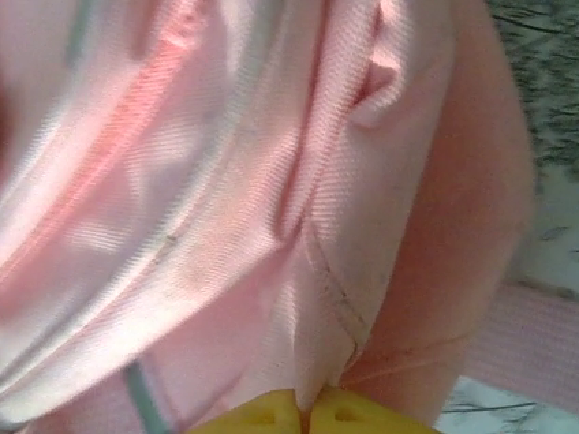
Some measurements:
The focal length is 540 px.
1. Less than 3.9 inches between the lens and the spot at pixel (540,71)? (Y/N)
N
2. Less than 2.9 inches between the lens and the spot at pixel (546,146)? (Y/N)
N
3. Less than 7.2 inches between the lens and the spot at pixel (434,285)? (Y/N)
Y
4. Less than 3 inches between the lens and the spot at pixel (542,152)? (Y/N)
N
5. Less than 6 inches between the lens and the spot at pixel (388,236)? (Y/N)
Y
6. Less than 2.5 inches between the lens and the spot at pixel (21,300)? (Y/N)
N
